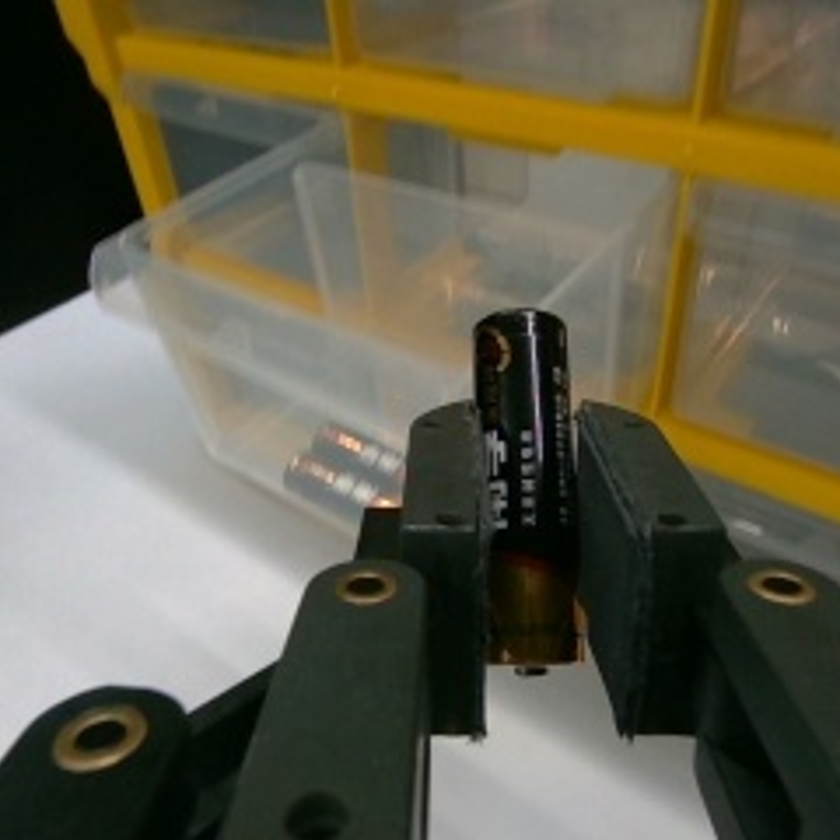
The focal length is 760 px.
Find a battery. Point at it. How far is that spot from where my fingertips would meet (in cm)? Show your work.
Where the fingertips would meet: pixel (520, 463), depth ≈ 11.2 cm
Battery: pixel (519, 355), depth ≈ 9.0 cm
Ahead = object depth - fingertip depth = 9.0 - 11.2 = -2.2 cm
Right of the fingertips ≈ -0.2 cm
Down from the fingertips ≈ -1.4 cm
Straight-line distance = √(ahead² + right² + down²) = √((-2.2)² + (-0.2)² + (-1.4)²) = 2.6 cm
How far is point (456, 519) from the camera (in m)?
0.073
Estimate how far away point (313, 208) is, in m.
0.247
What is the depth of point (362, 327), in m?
0.264
